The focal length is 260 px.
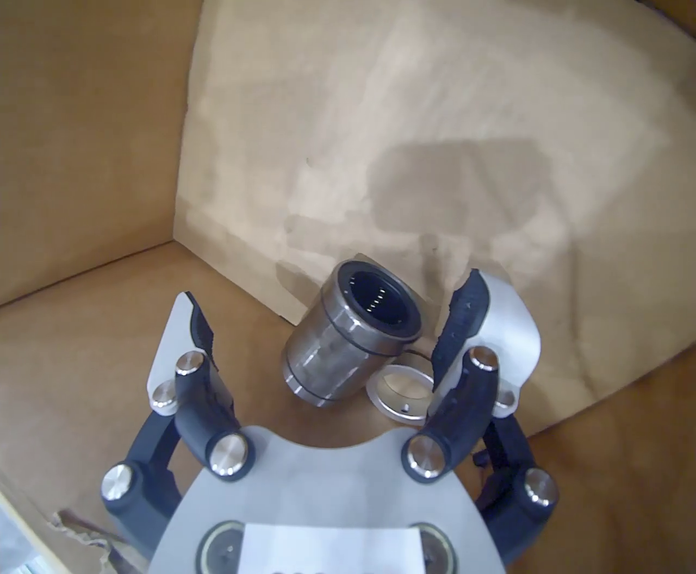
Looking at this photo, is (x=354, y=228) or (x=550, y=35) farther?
(x=354, y=228)

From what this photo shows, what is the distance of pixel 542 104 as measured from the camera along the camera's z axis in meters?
0.086

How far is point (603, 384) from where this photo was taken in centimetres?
11.5

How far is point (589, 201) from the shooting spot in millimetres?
91

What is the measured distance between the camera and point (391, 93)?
10.4 centimetres

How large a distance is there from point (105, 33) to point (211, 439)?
0.170 meters

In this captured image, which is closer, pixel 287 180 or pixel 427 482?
pixel 427 482

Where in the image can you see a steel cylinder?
(348, 338)

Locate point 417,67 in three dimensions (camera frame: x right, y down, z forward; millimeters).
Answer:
(32, -81, 96)

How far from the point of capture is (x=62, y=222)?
13.5 centimetres

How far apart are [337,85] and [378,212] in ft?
0.193

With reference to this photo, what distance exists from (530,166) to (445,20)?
6.2cm

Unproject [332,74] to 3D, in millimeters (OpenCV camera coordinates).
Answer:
(-2, -87, 109)

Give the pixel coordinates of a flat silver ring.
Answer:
(404, 395)

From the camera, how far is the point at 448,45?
89mm

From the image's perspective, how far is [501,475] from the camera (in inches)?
2.57

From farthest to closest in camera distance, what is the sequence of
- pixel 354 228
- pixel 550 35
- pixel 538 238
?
pixel 354 228, pixel 538 238, pixel 550 35

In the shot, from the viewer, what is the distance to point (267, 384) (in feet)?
0.532

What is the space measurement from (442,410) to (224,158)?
163 millimetres
